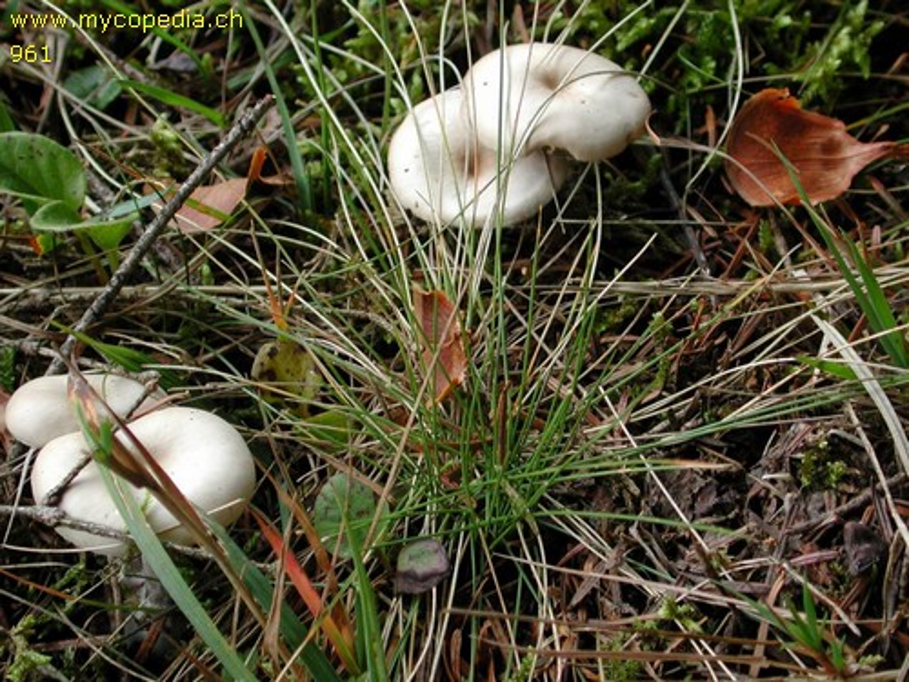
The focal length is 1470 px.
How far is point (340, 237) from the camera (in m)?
0.389
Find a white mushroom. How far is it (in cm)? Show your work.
Location: (179, 455)
Endpoints: (33, 495), (251, 459)
Size in the image = √((251 - 33)² + (495 - 459)²) = 221 px
Physical size ≈ 4.9 cm
Depth = focal length × physical size / size in the image = 1470 × 4.9 / 221 = 32.6 cm
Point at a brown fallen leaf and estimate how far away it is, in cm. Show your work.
Location: (222, 197)
Endpoints: (179, 226), (266, 157)
Size in the image = √((266 - 179)² + (226 - 157)²) = 111 px
Physical size ≈ 2.9 cm
Depth = focal length × physical size / size in the image = 1470 × 2.9 / 111 = 38.4 cm
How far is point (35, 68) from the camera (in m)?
0.415
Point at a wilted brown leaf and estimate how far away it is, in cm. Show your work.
Location: (440, 341)
Endpoints: (431, 291), (448, 395)
Size in the image = √((448 - 431)² + (395 - 291)²) = 105 px
Physical size ≈ 2.5 cm
Depth = focal length × physical size / size in the image = 1470 × 2.5 / 105 = 35.0 cm
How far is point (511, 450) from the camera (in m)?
0.329
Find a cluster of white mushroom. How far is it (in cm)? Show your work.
Location: (513, 133)
Endpoints: (391, 188), (633, 79)
Size in the image = √((633 - 391)² + (188 - 79)²) = 265 px
Physical size ≈ 6.5 cm
Depth = focal length × physical size / size in the image = 1470 × 6.5 / 265 = 36.1 cm
